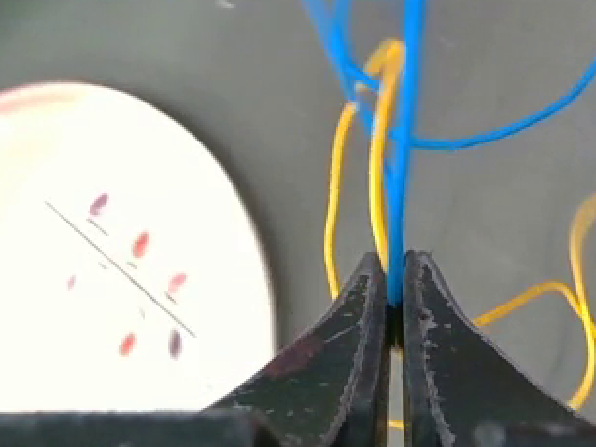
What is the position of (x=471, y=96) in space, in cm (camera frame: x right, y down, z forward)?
(6.5, -4.7, 27.9)

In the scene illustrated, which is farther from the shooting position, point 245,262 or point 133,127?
point 133,127

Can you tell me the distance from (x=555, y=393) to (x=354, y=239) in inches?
3.61

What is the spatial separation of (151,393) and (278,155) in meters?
0.103

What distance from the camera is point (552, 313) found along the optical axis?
0.854 ft

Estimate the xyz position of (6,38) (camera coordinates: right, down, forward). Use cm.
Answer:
(-13.1, -8.5, 36.7)

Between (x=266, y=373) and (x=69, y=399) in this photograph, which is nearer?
(x=266, y=373)

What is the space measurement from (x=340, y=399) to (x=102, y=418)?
4.8 cm

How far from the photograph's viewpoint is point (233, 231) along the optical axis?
29.9cm

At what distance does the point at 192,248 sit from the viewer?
30.8 cm

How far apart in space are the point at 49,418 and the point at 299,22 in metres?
0.288

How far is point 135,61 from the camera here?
1.109 feet

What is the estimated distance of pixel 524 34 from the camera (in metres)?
0.272

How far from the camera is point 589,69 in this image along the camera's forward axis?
0.262m

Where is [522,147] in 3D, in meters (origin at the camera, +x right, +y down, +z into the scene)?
(0.082, -0.028, 0.269)

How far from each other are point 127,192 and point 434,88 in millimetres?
131

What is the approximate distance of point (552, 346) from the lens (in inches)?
10.22

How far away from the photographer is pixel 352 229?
29.3cm

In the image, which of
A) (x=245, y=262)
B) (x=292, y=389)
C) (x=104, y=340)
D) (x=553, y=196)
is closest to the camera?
(x=292, y=389)

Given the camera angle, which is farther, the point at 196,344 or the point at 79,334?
the point at 79,334

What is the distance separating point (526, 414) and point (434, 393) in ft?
0.037

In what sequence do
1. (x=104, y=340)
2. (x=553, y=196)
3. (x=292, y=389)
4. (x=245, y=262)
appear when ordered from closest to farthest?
(x=292, y=389) < (x=553, y=196) < (x=245, y=262) < (x=104, y=340)

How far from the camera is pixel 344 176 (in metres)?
0.295
